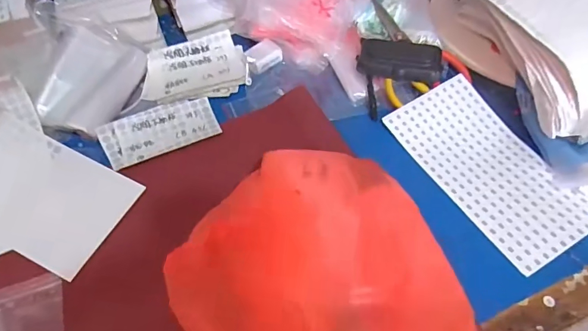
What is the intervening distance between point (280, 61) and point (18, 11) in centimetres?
33.9

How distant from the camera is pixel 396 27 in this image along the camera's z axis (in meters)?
0.569

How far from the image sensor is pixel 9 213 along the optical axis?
17.75 inches

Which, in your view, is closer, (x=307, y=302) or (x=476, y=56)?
(x=307, y=302)

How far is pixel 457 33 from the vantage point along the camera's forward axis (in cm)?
56.8

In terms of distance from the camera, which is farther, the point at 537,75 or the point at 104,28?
the point at 104,28

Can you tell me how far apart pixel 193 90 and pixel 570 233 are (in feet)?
1.598

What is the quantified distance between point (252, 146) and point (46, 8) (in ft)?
1.139

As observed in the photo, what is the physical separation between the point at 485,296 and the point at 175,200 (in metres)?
0.353

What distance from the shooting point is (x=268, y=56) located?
57.8 cm

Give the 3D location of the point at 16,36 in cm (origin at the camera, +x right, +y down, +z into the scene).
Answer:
(-37.6, -17.5, 54.4)

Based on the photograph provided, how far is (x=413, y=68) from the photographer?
1.710 feet

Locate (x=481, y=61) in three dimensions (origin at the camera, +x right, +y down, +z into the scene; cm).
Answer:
(25.4, -14.1, 54.4)

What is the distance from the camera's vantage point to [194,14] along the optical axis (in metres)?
0.618

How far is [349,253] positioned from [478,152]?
0.257 m

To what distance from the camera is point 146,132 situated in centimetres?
52.8

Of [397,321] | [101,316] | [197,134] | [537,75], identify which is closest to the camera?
[397,321]

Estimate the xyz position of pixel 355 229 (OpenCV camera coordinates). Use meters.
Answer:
(0.053, 0.055, 0.347)

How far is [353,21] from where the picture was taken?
565mm

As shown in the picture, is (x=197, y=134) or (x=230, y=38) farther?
(x=230, y=38)

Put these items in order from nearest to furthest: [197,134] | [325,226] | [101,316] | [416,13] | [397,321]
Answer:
[397,321]
[325,226]
[101,316]
[197,134]
[416,13]

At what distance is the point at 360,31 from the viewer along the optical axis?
0.567m

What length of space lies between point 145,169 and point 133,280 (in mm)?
141
